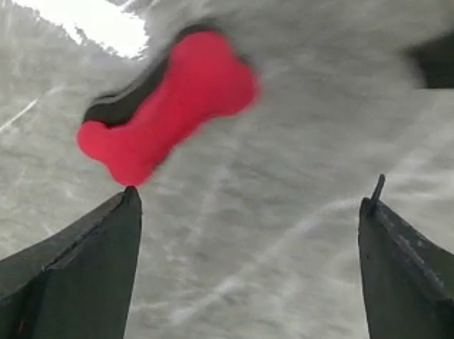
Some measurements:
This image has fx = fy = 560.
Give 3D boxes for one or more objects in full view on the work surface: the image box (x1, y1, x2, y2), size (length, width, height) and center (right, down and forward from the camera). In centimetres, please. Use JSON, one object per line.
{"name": "red bone-shaped toy", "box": [77, 24, 259, 186], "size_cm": [7.1, 3.5, 2.5], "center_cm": [-2.4, -2.7, 22.7]}

